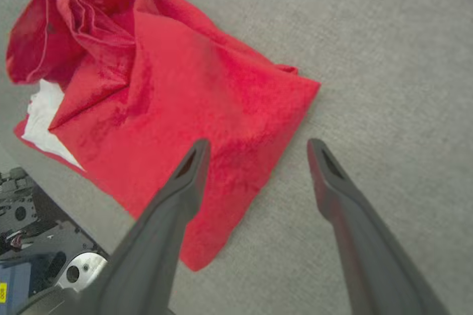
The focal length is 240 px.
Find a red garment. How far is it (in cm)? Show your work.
Position in the image: (177, 90)
Opposite edges: (21, 13), (265, 183)
Size in the image = √((265 − 21)² + (183 − 13)²) = 297 px
Actual size ≈ 19.7 cm
Depth = focal length × actual size / size in the image = 240 × 19.7 / 297 = 15.9 cm
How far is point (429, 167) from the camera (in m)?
0.159
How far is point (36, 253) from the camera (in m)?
0.420
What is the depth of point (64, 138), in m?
0.164
